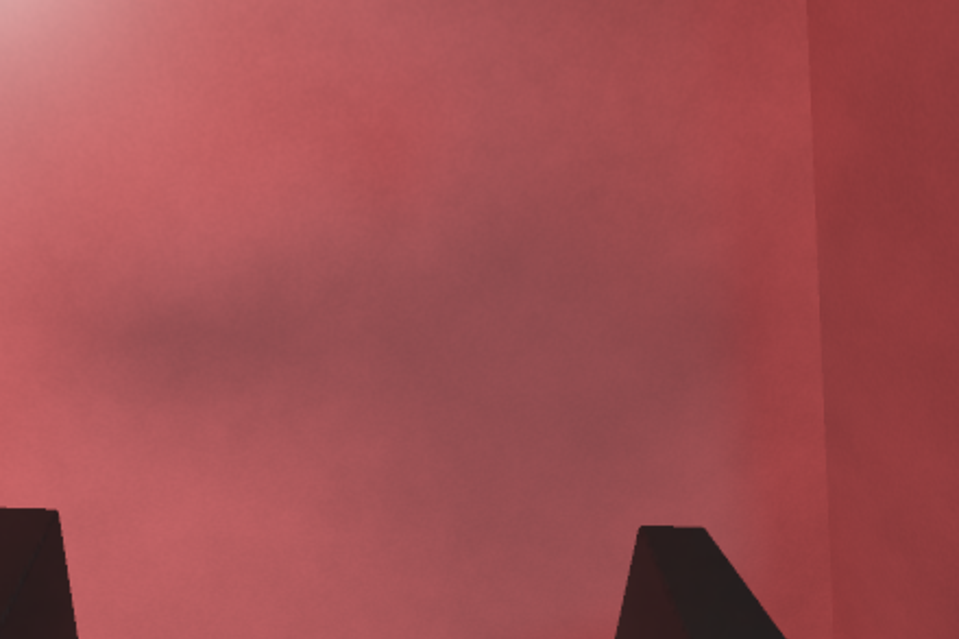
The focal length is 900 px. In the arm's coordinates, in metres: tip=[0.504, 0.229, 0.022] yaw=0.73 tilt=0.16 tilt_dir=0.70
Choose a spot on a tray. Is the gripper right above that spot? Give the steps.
Tray: pixel (369, 273)
Where the gripper would land: (290, 306)
Offset right in the picture ~ 0.012 m
Offset up in the picture ~ 0.005 m
Picture right, in the arm's axes = (cos(yaw), sin(yaw)) = (cos(0.73), sin(0.73)) = (0.745, 0.667)
Picture up, in the arm's axes = (-sin(yaw), cos(yaw)) = (-0.667, 0.745)
Move = offset right * picture right + offset up * picture up = 0.012 * (0.745, 0.667) + 0.005 * (-0.667, 0.745) = (0.006, 0.012) m
Target = tip + move = (0.504, 0.229) + (0.006, 0.012) = (0.510, 0.241) m
Length of the move = sqrt(0.006**2 + 0.012**2) = 0.013 m
Lined up (within 0.02 m)? 0.013 < 0.02, so yes
